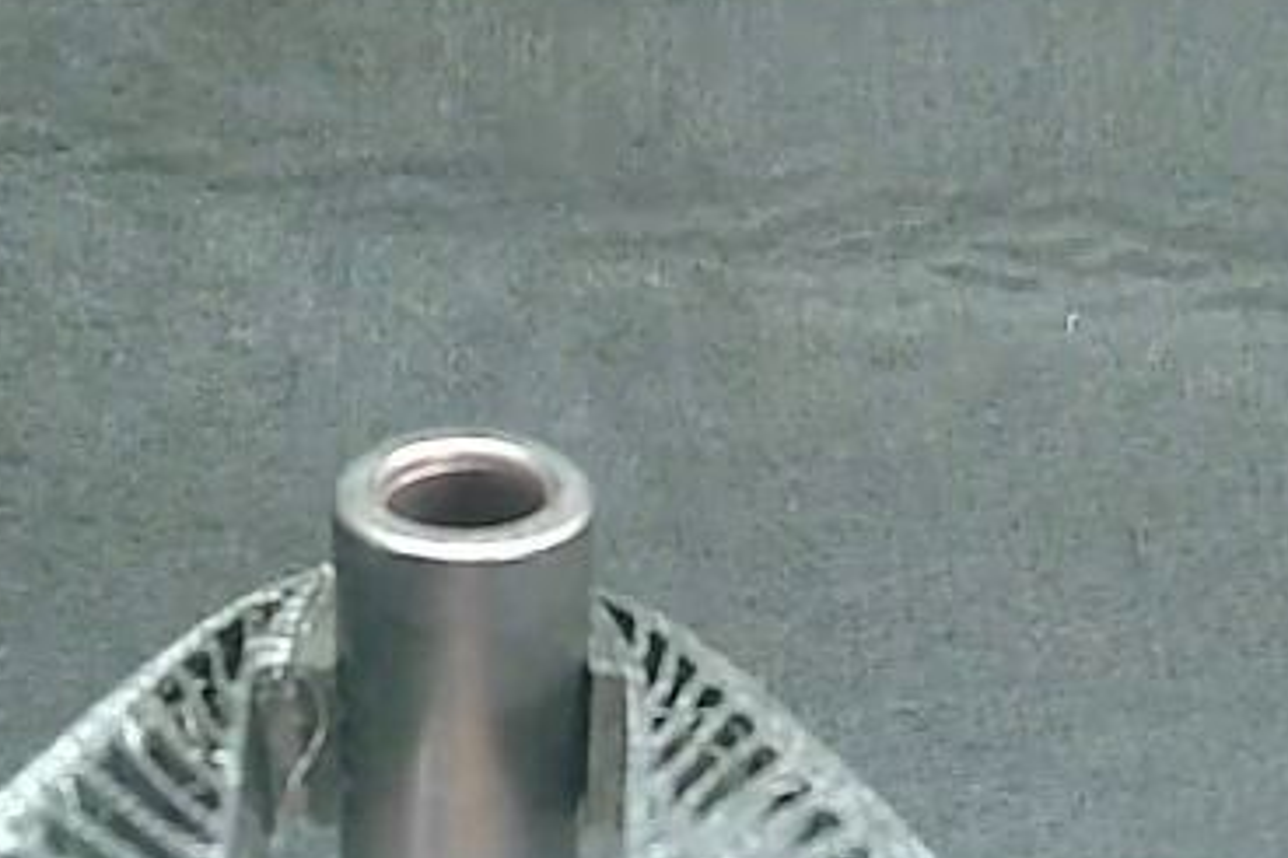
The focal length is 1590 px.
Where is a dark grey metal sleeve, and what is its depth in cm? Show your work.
Position in the image: (463, 719)
Endpoints: (334, 700), (589, 700)
Size in the image = 589 - 334 = 255 px
True size ~ 1.9 cm
Distance from the camera = focal length * true size / size in the image = 1590 * 1.9 / 255 = 11.8 cm
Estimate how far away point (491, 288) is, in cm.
25.2
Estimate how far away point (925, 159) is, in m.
0.278
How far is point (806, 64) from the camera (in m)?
0.277
